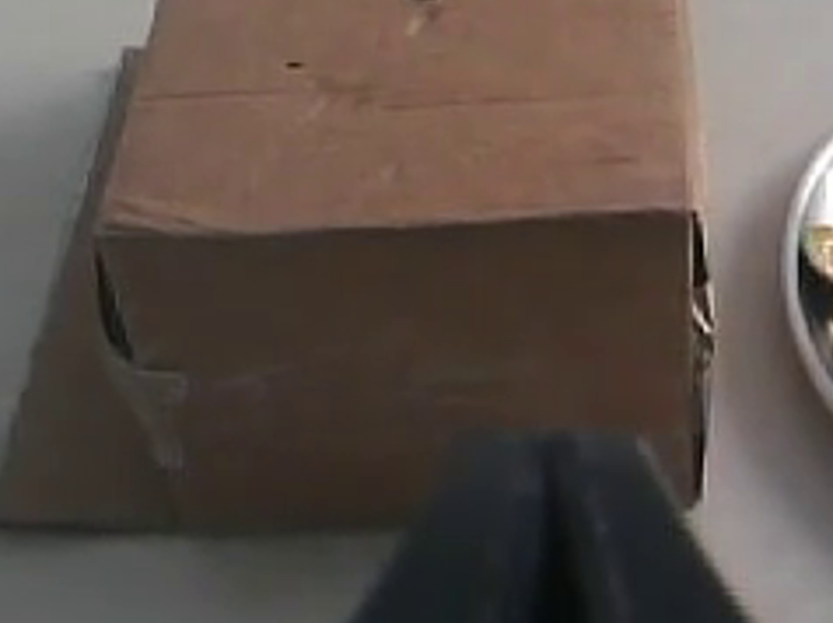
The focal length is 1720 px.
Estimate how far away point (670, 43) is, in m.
0.41
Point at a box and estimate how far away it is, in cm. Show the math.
Location: (393, 208)
Edge pixels: (101, 161), (696, 135)
Size in the image = √((696 - 101)² + (161 - 135)²) = 596 px
Physical size ≈ 13.5 cm
Depth = focal length × physical size / size in the image = 1720 × 13.5 / 596 = 39.0 cm
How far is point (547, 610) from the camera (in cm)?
9.4
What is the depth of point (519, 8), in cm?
42.3
